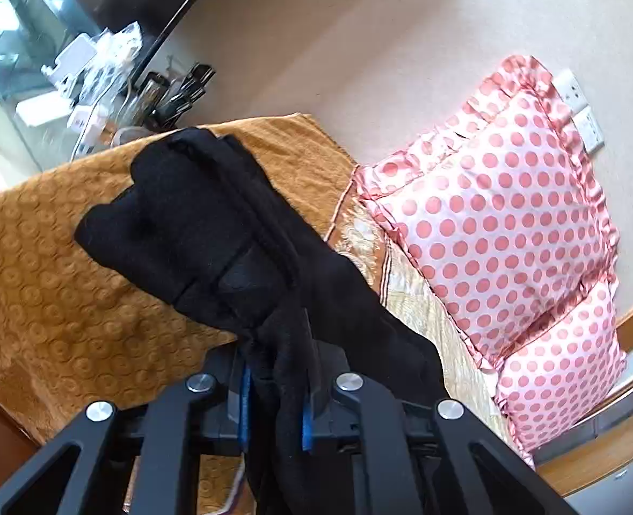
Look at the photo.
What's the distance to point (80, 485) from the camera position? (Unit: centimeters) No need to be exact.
4 centimeters
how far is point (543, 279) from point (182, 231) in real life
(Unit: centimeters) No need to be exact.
68 centimeters
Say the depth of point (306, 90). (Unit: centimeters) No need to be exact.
61 centimeters
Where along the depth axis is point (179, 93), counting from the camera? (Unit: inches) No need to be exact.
23 inches
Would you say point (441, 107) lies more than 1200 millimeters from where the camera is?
no
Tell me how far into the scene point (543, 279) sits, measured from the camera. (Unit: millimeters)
550 millimeters
